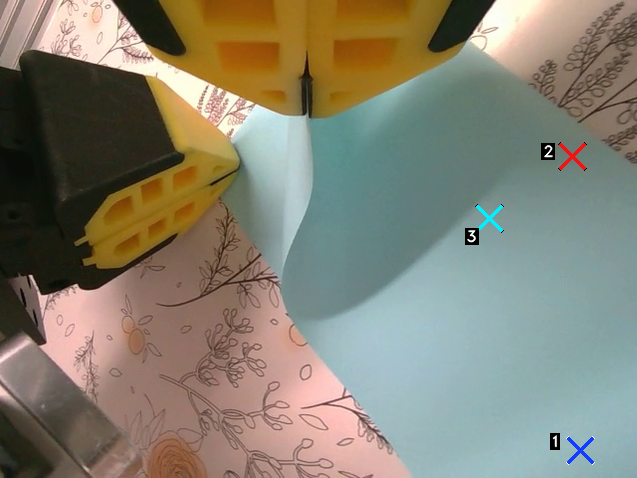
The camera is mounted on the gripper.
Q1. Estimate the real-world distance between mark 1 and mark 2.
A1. 0.075 metres.

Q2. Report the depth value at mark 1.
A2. 0.098 metres.

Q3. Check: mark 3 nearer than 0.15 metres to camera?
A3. Yes.

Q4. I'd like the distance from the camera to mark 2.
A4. 0.100 metres.

